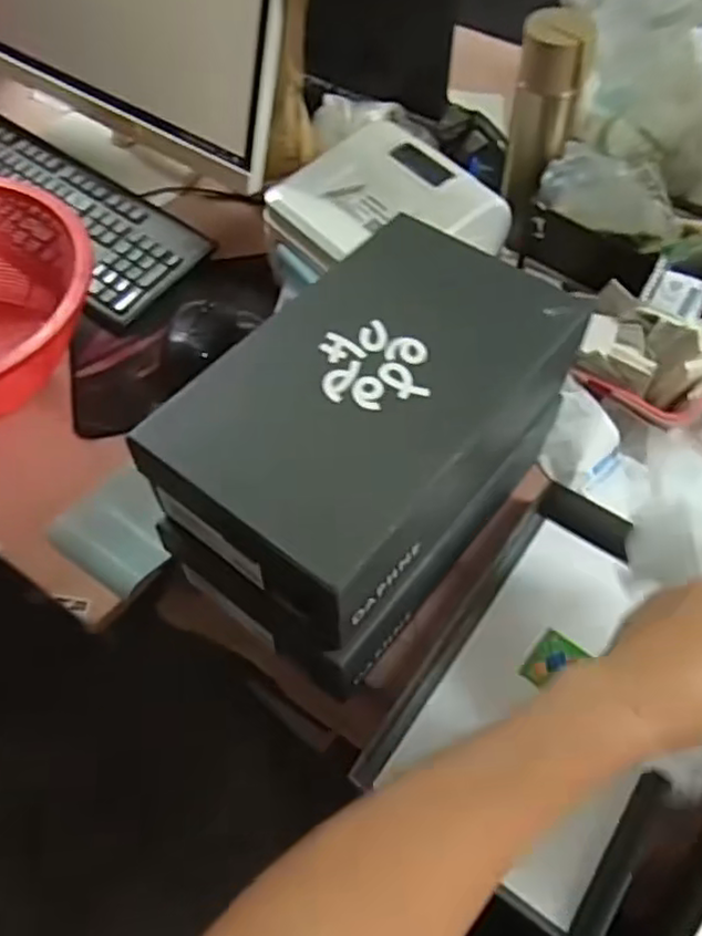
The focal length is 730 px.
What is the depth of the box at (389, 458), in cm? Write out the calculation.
Opposite edges: (224, 558), (557, 287)
Physical size: about 31.8 cm
Size in the image = sqrt((557 - 224)^2 + (558 - 287)^2) = 429 px
Distance = focal length * physical size / size in the image = 730 * 31.8 / 429 = 54.1 cm
